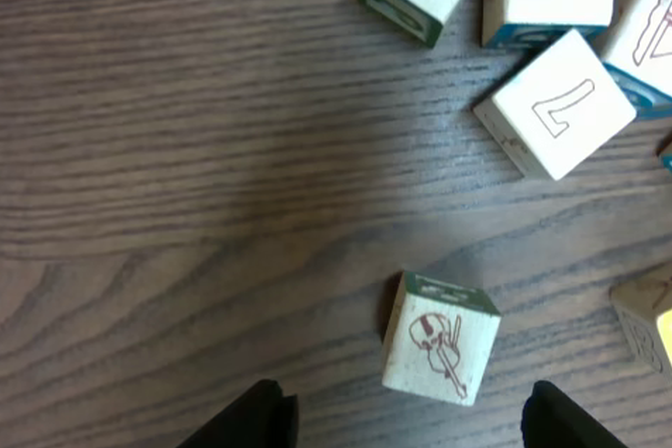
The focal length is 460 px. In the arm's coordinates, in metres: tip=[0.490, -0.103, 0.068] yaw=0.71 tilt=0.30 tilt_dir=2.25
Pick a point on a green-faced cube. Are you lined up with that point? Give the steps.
Green-faced cube: pixel (444, 319)
Going straight down, the gripper lands at: (390, 334)
Offset right in the picture ≈ 0.016 m
Offset up in the picture ≈ 0.005 m
Picture right, in the arm's axes = (cos(yaw), sin(yaw)) = (cos(0.71), sin(0.71)) = (0.758, 0.652)
Picture up, in the arm's axes = (-sin(yaw), cos(yaw)) = (-0.652, 0.758)
Move = offset right × picture right + offset up × picture up = 0.016 × (0.758, 0.652) + 0.005 × (-0.652, 0.758) = (0.009, 0.014) m
Target = tip + move = (0.490, -0.103) + (0.009, 0.014) = (0.499, -0.089) m
Length of the move = √(0.009² + 0.014²) = 0.017 m
Lined up (within 0.02 m)? 0.017 < 0.02, so yes
